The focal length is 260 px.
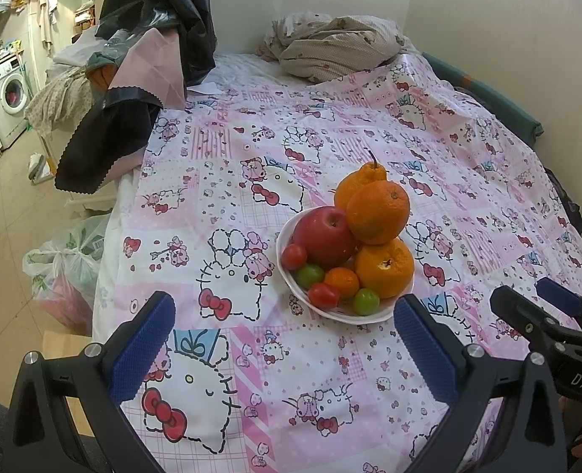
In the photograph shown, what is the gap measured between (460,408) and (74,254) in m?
0.79

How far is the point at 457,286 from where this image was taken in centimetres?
35.6

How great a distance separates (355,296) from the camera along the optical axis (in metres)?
0.30

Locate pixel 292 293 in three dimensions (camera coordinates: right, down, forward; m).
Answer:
(0.002, 0.071, 0.316)

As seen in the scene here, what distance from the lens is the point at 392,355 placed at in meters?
0.28

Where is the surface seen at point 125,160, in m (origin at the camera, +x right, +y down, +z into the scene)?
(-0.313, -0.139, 0.403)

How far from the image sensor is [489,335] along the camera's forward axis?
29.3 centimetres

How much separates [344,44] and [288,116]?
0.43 meters

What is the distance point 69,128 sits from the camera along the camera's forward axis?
500 mm

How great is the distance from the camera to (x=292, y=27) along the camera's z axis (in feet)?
3.20

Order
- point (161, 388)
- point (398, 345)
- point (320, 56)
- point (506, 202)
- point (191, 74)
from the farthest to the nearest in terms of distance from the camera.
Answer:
point (320, 56) → point (191, 74) → point (506, 202) → point (398, 345) → point (161, 388)

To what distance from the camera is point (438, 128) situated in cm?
68.7

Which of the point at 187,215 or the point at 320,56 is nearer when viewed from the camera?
the point at 187,215

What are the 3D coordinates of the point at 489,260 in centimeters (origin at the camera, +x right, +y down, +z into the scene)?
(37.2, 5.1, 38.0)

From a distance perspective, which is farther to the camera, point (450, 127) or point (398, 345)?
point (450, 127)

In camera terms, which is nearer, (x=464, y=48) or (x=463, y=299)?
(x=463, y=299)

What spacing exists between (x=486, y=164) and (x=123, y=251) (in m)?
0.91

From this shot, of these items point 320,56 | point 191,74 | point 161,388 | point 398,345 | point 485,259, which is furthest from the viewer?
point 320,56

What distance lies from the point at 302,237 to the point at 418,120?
67.8 centimetres

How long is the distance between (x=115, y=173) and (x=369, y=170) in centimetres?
44.4

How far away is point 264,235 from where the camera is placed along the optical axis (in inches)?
14.68

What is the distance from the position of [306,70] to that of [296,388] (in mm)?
1025

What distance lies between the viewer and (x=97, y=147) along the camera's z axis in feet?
1.16
